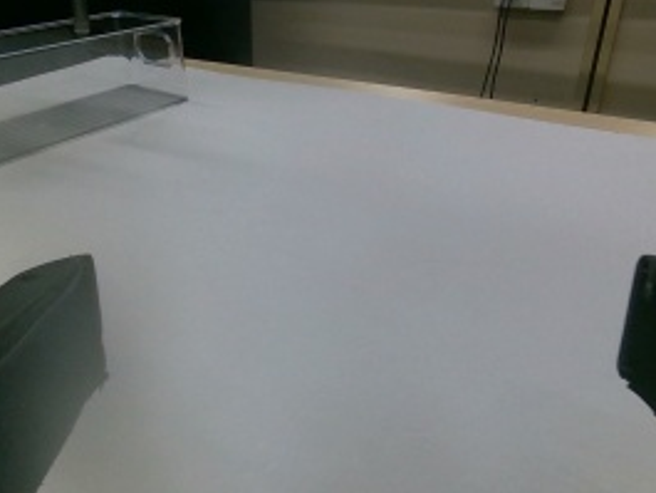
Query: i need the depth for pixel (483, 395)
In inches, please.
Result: Close to 7.5 in.
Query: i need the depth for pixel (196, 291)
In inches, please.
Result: Close to 9.8 in.
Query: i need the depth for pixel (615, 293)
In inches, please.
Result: Close to 9.4 in.
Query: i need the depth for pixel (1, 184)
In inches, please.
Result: Close to 13.9 in.
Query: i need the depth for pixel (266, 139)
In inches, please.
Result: Close to 16.1 in.
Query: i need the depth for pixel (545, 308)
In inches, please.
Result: Close to 9.1 in.
